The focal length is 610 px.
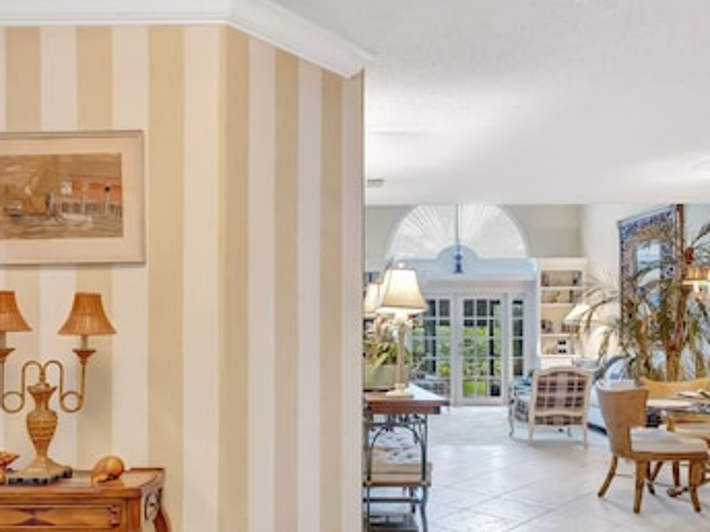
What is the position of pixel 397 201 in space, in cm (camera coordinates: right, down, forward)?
(40, -62, 606)

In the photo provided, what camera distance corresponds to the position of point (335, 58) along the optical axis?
2.65 m

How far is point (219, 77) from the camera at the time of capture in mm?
2258

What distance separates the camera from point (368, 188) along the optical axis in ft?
17.6

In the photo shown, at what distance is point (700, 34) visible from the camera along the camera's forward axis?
267cm

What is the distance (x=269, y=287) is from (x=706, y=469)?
4.36m

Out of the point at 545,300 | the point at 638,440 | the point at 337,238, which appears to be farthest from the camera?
the point at 545,300

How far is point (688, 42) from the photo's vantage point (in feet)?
9.01

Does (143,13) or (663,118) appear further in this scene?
(663,118)

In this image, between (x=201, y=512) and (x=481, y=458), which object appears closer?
(x=201, y=512)

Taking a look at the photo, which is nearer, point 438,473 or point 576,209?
point 438,473

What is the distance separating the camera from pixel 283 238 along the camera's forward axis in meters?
2.42

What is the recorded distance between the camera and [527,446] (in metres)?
6.55

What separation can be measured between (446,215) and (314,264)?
788 cm

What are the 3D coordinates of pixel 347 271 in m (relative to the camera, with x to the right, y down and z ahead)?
(-0.04, 0.03, 2.66)

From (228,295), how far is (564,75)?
200 centimetres

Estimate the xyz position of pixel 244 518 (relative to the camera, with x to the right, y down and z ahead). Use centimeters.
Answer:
(-42, 95, 222)

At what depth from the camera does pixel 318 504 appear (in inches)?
97.1

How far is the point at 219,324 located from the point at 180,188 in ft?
1.70

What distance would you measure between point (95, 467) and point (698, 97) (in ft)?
11.3

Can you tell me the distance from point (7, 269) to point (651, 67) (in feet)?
9.61

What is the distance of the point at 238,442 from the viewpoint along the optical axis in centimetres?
222

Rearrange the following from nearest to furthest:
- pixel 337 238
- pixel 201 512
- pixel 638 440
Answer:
pixel 201 512 → pixel 337 238 → pixel 638 440
